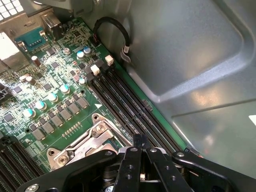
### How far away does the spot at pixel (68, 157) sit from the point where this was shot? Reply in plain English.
15.5 cm, roughly.

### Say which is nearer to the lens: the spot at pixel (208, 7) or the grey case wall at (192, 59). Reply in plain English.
Pretty sure it's the spot at pixel (208, 7).

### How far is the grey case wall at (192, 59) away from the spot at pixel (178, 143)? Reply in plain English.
Around 11.3 cm, point to point.

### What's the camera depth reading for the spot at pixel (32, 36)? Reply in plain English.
16.9 cm or so.

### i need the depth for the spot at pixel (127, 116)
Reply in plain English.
The depth is 18.1 cm.

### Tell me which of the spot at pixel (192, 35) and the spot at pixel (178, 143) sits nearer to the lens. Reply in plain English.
The spot at pixel (192, 35) is closest.

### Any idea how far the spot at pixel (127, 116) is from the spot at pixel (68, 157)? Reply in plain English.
That's roughly 7.3 cm.

